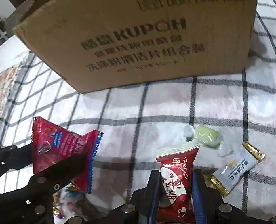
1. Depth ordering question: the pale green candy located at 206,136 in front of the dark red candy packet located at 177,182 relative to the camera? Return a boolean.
False
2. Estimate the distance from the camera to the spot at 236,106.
Close to 173 mm.
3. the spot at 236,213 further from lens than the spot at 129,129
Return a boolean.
False
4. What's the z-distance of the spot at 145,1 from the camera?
I'd say 117 mm.
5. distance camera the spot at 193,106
It's 193 mm away.
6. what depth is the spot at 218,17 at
120 mm from the camera.
